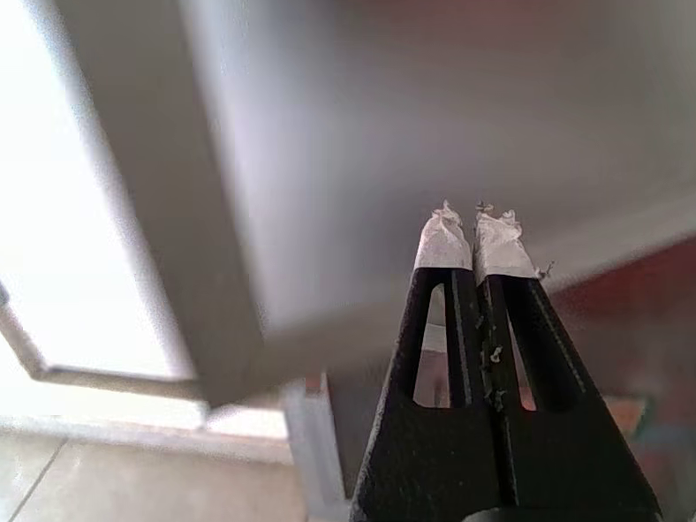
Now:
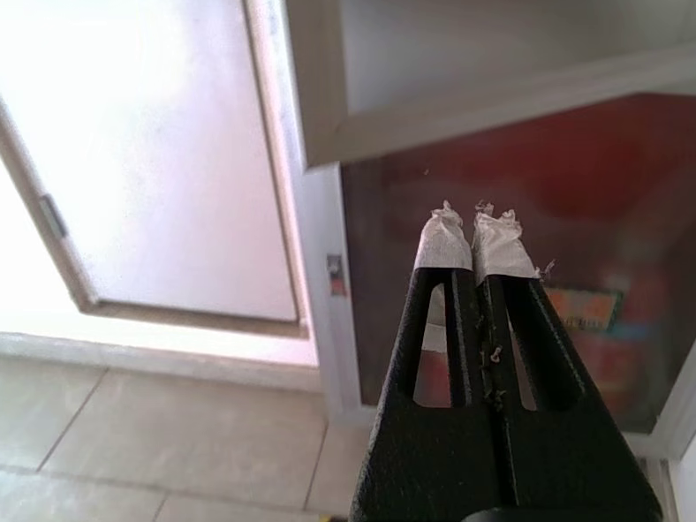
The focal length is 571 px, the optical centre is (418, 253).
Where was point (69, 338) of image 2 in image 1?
[20, 409]
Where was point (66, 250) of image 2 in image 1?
[10, 315]
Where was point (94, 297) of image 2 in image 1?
[46, 364]
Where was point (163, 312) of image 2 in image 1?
[125, 379]
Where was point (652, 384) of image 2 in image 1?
[684, 489]
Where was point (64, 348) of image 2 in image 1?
[17, 417]
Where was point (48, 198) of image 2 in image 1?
out of view
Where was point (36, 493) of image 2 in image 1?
out of view
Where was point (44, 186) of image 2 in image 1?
out of view
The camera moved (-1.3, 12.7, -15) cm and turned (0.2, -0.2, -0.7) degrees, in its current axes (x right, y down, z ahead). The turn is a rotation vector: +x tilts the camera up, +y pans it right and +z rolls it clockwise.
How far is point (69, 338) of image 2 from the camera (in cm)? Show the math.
In image 1: (20, 409)
Lens distortion: small
With the camera's turn undone = (20, 409) rotated by (-0.2, 0.2, 0.7) degrees = (21, 406)
Parallax in y = 406 − 338 = 68 px
Pixels from centre = 406 − 253 = 153 px
Depth = (focal length × move down − pixels from centre × move ahead) / parallax = (571 × 12.7 − 153 × (-15)) / 68 = (7251.7 − (-2295)) / 68 = 9546.7 / 68 = 140.4 cm
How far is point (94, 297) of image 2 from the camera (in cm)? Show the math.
In image 1: (46, 364)
Lens distortion: small
With the camera's turn undone = (46, 364) rotated by (-0.2, 0.2, 0.7) degrees = (47, 361)
Parallax in y = 361 − 297 = 64 px
Pixels from centre = 361 − 253 = 108 px
Depth = (focal length × move down − pixels from centre × move ahead) / parallax = (571 × 12.7 − 108 × (-15)) / 64 = (7251.7 − (-1620)) / 64 = 8871.7 / 64 = 138.6 cm
